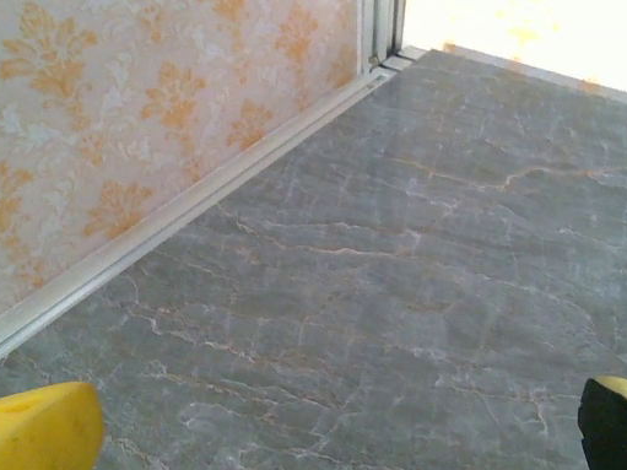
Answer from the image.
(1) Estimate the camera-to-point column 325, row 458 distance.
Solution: 8.0 in
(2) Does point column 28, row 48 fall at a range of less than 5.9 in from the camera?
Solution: No
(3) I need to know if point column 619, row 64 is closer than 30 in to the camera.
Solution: Yes
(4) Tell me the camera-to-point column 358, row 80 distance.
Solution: 17.8 in
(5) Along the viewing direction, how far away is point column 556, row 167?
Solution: 13.1 in
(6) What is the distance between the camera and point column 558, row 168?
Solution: 13.1 in
